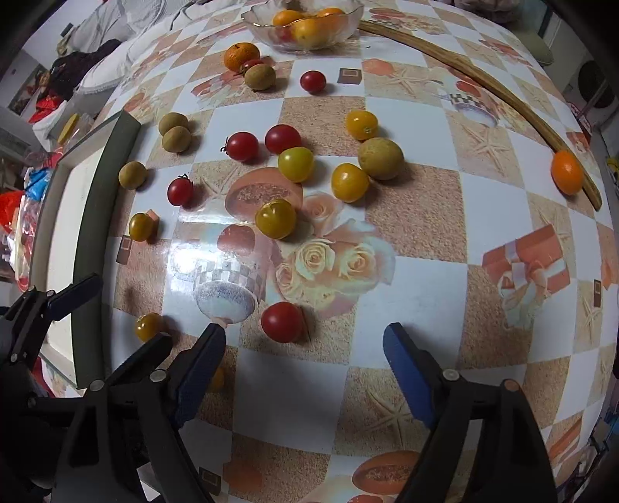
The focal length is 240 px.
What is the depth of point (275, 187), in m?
0.146
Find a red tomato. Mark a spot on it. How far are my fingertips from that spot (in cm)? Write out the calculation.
Where the fingertips would meet: pixel (305, 329), depth ≈ 12.9 cm
Red tomato: pixel (281, 322), depth ≈ 11.4 cm
Forward = object depth - fingertip depth = 11.4 - 12.9 = -1.5 cm
Right of the fingertips ≈ -1.2 cm
Down from the fingertips ≈ -0.8 cm
Distance = √(forward² + right² + down²) = √((-1.5)² + (-1.2)² + (-0.8)²) = 2.1 cm
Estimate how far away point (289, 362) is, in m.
0.127
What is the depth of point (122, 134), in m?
0.170
